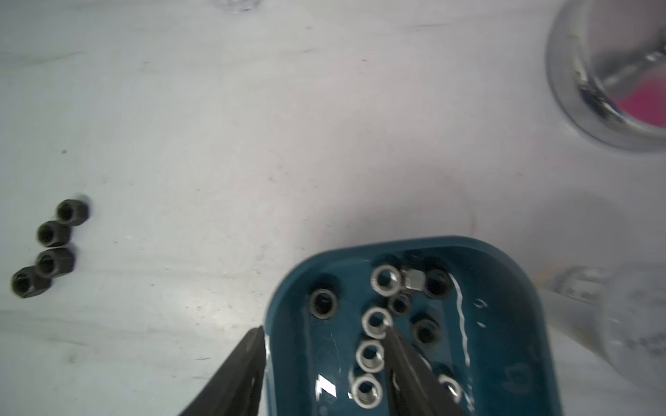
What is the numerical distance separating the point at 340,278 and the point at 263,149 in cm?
12.8

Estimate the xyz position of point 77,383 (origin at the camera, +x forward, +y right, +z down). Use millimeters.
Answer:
(211, -225, 149)

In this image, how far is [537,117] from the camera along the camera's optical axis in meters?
0.201

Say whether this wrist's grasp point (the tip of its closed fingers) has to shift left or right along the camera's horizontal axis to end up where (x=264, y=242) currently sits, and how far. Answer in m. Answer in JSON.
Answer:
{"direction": "left", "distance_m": 0.056}

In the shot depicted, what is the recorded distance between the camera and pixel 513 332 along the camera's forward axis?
0.493 ft

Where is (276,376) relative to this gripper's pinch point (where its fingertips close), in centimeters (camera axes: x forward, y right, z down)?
(4.8, -3.1, 4.6)

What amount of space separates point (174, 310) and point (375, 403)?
0.186 meters

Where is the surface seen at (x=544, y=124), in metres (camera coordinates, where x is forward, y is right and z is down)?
(0.200, 0.188, -0.067)

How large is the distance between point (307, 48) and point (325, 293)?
0.208m

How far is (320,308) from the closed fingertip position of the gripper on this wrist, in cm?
10.0

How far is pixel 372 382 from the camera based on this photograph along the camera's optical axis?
190mm

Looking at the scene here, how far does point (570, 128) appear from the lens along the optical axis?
0.199m

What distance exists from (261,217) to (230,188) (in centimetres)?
3.9

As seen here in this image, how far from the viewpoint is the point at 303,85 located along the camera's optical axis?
0.708ft

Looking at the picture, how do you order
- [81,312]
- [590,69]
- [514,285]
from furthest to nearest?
[81,312]
[590,69]
[514,285]

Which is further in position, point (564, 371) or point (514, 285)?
point (564, 371)

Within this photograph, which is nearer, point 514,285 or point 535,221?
point 514,285

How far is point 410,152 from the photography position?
0.675ft

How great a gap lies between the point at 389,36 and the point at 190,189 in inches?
8.85

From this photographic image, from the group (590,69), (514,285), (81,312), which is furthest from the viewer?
(81,312)

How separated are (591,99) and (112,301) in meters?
0.441

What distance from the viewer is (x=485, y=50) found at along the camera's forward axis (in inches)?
8.18

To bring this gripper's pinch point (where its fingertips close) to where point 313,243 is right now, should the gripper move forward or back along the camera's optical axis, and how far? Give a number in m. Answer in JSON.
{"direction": "forward", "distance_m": 0.111}

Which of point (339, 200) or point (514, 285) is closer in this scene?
point (514, 285)

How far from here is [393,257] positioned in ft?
0.642

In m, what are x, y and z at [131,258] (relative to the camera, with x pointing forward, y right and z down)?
(0.215, -0.180, 0.043)

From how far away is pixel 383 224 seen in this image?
203 millimetres
